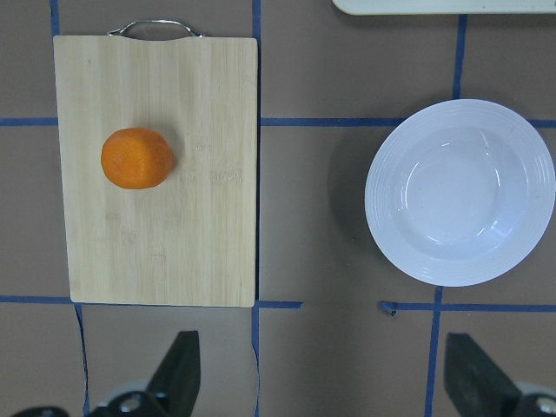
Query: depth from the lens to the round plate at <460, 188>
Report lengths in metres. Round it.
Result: 0.50 m
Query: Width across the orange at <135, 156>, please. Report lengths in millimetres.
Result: 76 mm
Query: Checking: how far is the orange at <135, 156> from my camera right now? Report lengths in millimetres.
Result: 430 mm
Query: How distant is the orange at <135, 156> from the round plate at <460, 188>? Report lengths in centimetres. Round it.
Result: 38 cm
